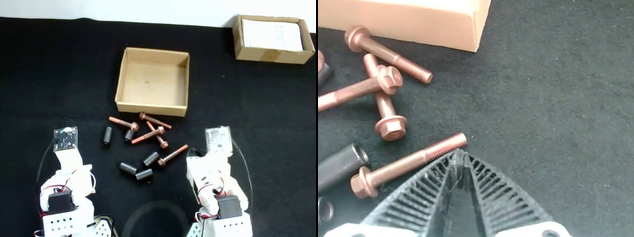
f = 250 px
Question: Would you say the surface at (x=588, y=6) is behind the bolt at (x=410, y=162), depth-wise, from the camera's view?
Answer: yes

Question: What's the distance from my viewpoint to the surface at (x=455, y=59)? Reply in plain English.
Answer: Roughly 199mm from the viewpoint.

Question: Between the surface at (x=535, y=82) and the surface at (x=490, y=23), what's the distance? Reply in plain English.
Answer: ~67mm

